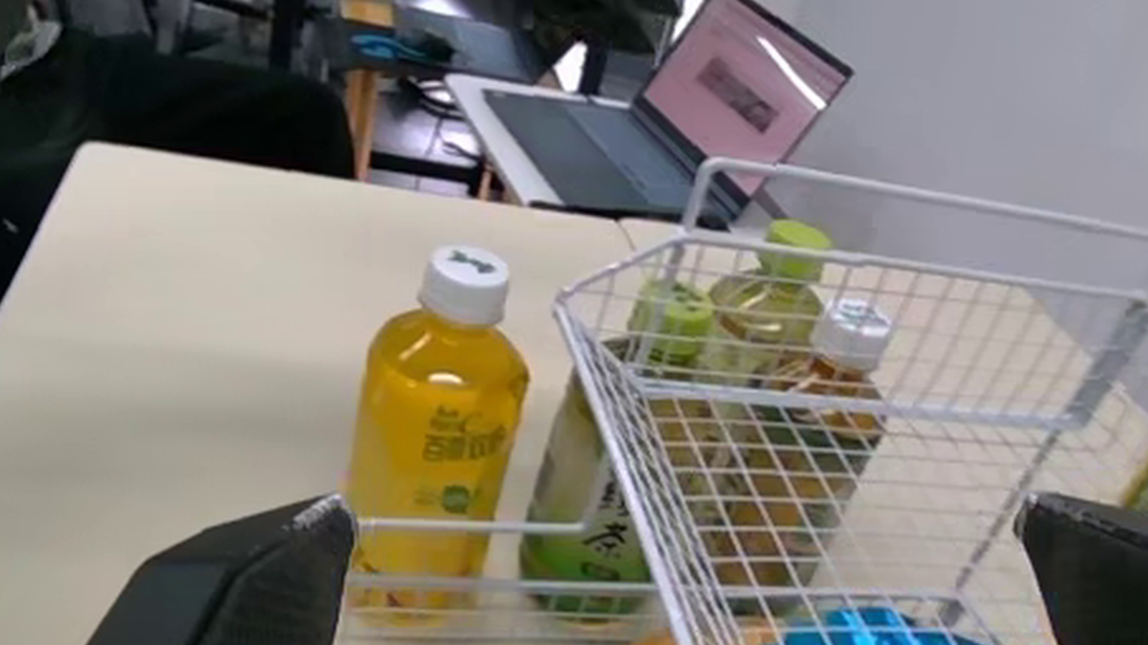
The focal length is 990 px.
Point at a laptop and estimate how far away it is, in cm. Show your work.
Pixel: (742, 87)
Opposite edges: (542, 173), (814, 45)
Size in the image = sqrt((814 - 542)^2 + (173 - 45)^2) = 301 px
Physical size: about 35.0 cm
Distance from the camera = focal length * physical size / size in the image = 990 * 35.0 / 301 = 115.1 cm
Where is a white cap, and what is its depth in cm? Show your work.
Pixel: (466, 279)
Opposite edges: (423, 276), (507, 293)
Size in the image = sqrt((507 - 423)^2 + (293 - 276)^2) = 86 px
Physical size: about 2.9 cm
Distance from the camera = focal length * physical size / size in the image = 990 * 2.9 / 86 = 33.4 cm
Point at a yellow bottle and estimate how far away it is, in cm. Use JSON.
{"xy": [443, 385], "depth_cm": 33.9}
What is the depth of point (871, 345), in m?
0.375
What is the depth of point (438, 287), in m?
0.330
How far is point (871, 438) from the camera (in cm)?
39.1
